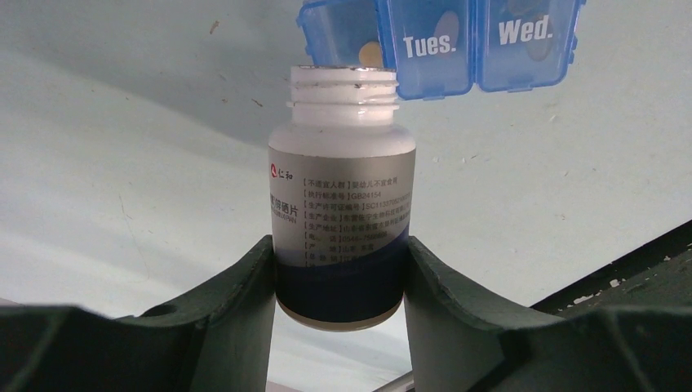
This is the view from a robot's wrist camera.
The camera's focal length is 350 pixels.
The depth of the pill box at [457, 44] is 113 mm.
The distance between the camera and the white pill bottle comes out to 100 mm.
The object referred to as the white pill bottle is roughly 84 mm long.
